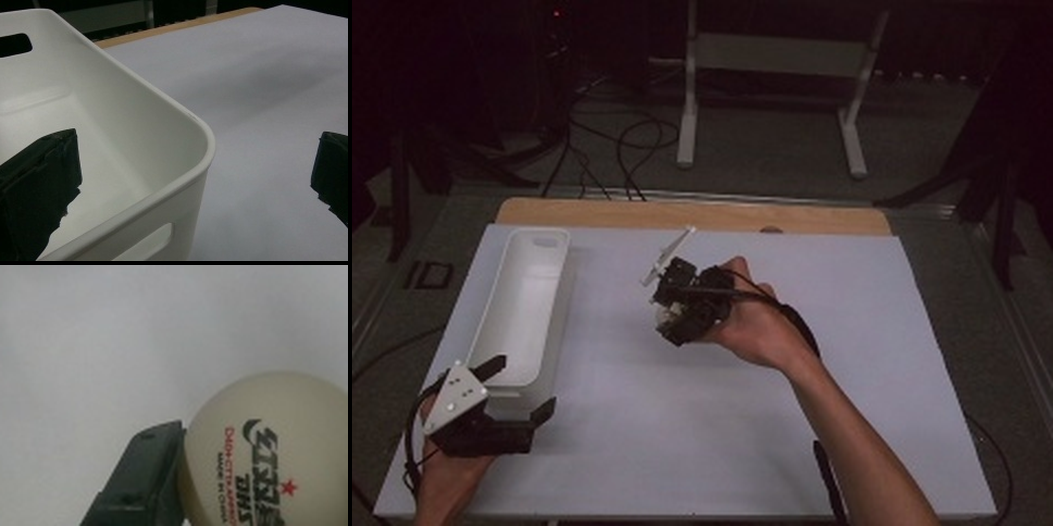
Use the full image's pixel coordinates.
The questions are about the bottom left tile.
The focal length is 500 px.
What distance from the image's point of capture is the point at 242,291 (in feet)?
0.90

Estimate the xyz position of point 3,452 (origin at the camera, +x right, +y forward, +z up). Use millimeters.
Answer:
(-82, 251, -28)

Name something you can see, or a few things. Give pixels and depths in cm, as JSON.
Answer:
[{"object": "white ball", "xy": [278, 475], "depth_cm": 8.0}]

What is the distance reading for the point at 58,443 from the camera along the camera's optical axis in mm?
252

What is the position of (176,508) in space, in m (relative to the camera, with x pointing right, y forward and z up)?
(0.001, 0.090, -0.021)

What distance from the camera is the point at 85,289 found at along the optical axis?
274mm

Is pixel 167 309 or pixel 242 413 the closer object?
pixel 242 413

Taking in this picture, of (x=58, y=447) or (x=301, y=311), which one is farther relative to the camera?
(x=301, y=311)

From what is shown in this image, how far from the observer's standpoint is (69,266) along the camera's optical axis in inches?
10.90

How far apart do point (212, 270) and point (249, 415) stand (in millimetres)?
205

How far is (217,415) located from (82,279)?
0.20 m

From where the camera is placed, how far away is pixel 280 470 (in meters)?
0.08

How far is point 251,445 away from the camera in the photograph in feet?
0.27

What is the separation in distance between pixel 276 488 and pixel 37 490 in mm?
189

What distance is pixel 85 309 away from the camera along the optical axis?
0.888 ft

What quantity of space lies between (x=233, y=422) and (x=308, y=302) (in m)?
0.21

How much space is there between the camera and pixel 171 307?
0.892ft
